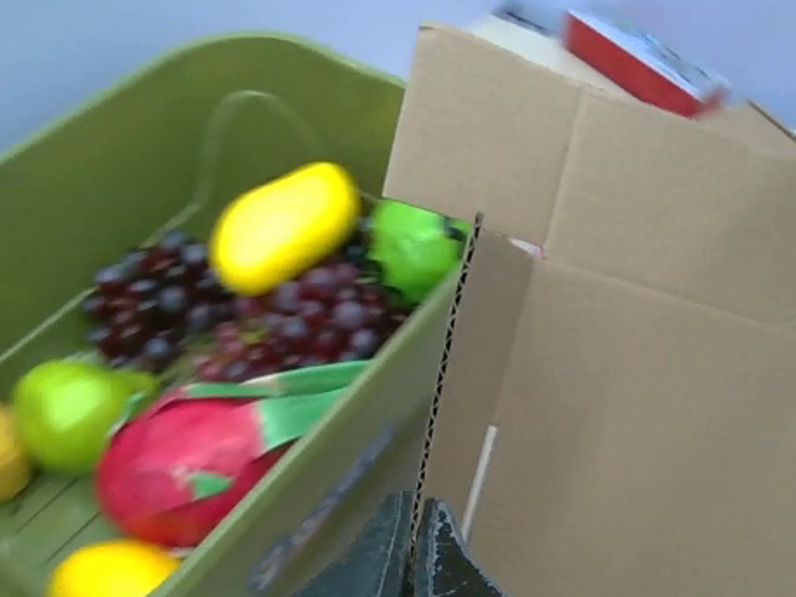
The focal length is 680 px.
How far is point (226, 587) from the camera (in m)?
0.312
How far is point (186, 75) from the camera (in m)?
0.457
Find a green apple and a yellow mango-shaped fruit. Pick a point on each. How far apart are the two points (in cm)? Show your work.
Green apple: at (68, 401), depth: about 39.1 cm
Yellow mango-shaped fruit: at (292, 221), depth: about 43.7 cm
Difference in the image plane: about 16.7 cm
Depth difference = 43.7 - 39.1 = 4.6 cm
Total distance = sqrt(difference in the image plane^2 + depth difference^2) = sqrt(16.7^2 + 4.6^2) = 17.3 cm
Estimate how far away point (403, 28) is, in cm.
66.9
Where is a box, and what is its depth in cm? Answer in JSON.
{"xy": [715, 438], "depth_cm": 25.6}
